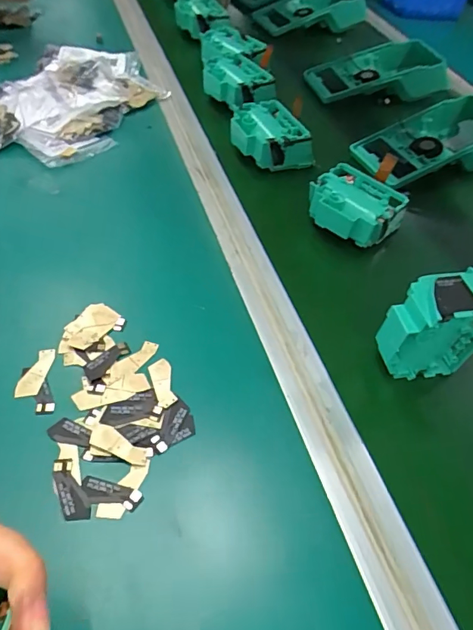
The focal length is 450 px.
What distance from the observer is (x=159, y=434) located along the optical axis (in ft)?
0.910

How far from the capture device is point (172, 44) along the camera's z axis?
720 mm

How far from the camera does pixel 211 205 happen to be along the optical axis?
43.5 centimetres

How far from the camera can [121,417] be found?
28.0cm

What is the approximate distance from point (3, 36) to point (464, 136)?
62.7cm

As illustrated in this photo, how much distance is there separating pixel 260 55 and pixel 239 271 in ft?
1.216

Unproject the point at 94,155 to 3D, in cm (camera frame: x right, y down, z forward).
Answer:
(-14.6, -16.4, 46.5)

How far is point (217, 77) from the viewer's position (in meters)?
0.544

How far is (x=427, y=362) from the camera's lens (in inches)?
12.54

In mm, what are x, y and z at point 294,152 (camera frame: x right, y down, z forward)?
(59, -167, 462)

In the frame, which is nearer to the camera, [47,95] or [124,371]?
[124,371]

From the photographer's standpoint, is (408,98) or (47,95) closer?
(47,95)

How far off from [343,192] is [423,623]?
321mm

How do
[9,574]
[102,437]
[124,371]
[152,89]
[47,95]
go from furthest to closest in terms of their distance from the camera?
1. [152,89]
2. [47,95]
3. [124,371]
4. [102,437]
5. [9,574]

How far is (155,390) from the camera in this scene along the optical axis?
295mm

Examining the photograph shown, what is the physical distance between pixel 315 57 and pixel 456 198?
0.320m

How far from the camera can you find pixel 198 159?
1.570ft

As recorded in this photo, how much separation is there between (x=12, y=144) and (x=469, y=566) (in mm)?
681

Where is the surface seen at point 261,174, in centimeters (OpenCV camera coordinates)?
(2.6, -14.5, 46.8)

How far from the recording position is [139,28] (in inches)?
30.72

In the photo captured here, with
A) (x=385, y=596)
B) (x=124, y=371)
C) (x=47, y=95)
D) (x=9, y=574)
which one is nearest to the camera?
(x=9, y=574)

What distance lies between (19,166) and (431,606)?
490 millimetres
